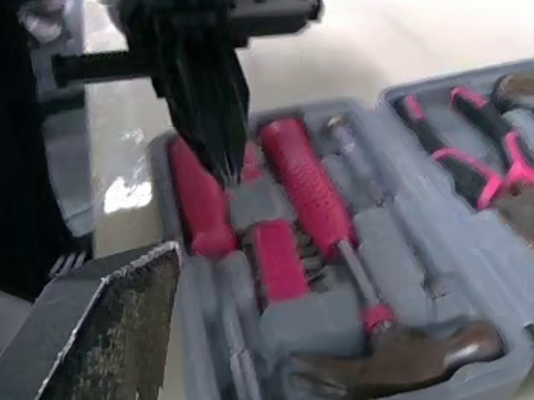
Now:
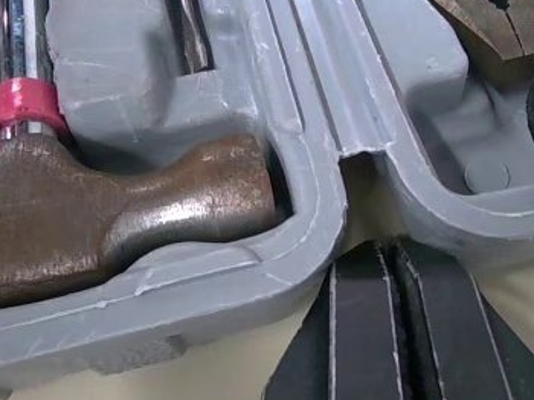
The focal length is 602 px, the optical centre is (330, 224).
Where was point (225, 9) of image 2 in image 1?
[448, 269]
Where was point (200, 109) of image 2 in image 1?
[449, 312]
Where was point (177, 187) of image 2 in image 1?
[463, 341]
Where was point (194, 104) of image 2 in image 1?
[446, 310]
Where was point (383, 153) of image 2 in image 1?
out of view
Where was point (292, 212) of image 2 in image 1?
[510, 349]
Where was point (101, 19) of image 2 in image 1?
[397, 276]
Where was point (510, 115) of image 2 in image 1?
out of view
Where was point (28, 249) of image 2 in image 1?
[416, 369]
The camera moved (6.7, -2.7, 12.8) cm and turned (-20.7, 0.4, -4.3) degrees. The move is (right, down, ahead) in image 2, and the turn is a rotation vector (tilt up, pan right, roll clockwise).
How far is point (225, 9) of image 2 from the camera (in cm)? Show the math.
Match in image 1: (448, 269)
Lens distortion: small
With the camera's turn undone = (448, 269) rotated by (20.7, -0.4, 4.3) degrees = (452, 56)
Shift in x = 452 − 225 = 227 px
Pixels from centre = 452 − 330 = 122 px
Depth = (focal length × move right − pixels from centre × move ahead) ÷ shift = (602 × 6.7 − 122 × 12.8) ÷ 227 = (4033.4 − 1561.6) ÷ 227 = 2471.8 ÷ 227 = 10.9 cm
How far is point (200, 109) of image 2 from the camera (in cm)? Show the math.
Match in image 1: (449, 312)
Lens distortion: small
With the camera's turn undone = (449, 312) rotated by (20.7, -0.4, 4.3) degrees = (447, 101)
Shift in x = 447 − 200 = 247 px
Pixels from centre = 447 − 330 = 117 px
Depth = (focal length × move right − pixels from centre × move ahead) ÷ shift = (602 × 6.7 − 117 × 12.8) ÷ 247 = (4033.4 − 1497.6) ÷ 247 = 2535.8 ÷ 247 = 10.3 cm
